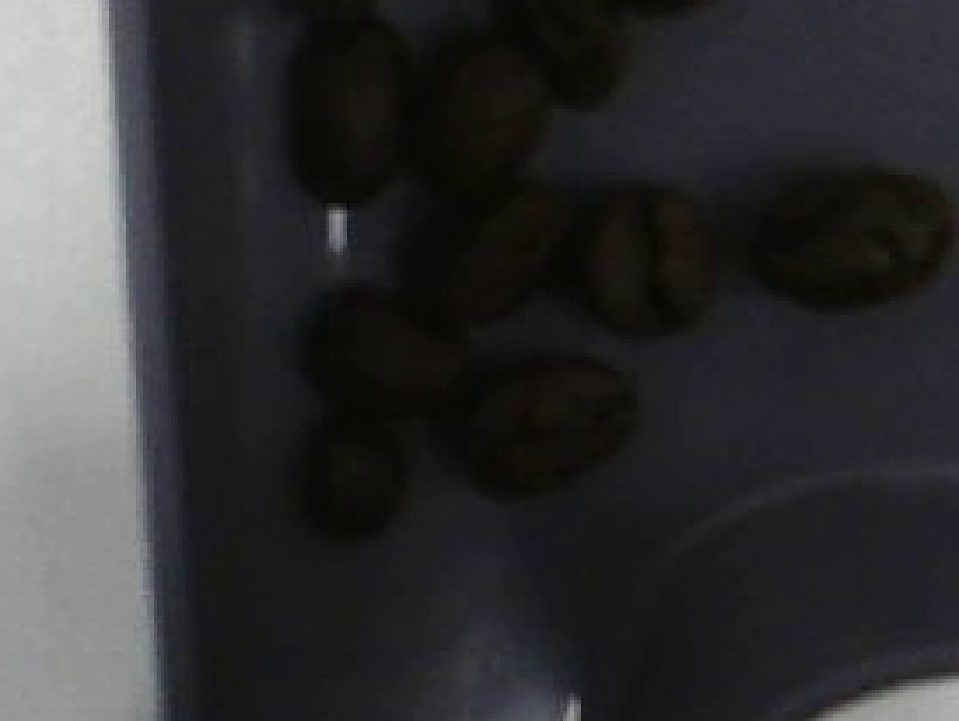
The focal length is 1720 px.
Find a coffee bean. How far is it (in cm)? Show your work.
Position in the image: (852, 239)
Edges: (757, 239), (953, 239)
Span in pixels = 953 - 757 = 196 px
Physical span ≈ 1.3 cm
Distance from the camera = focal length × physical span / span in pixels = 1720 × 1.3 / 196 = 11.4 cm
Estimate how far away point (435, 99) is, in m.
0.12
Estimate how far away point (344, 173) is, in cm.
11.9
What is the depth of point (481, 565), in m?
0.13
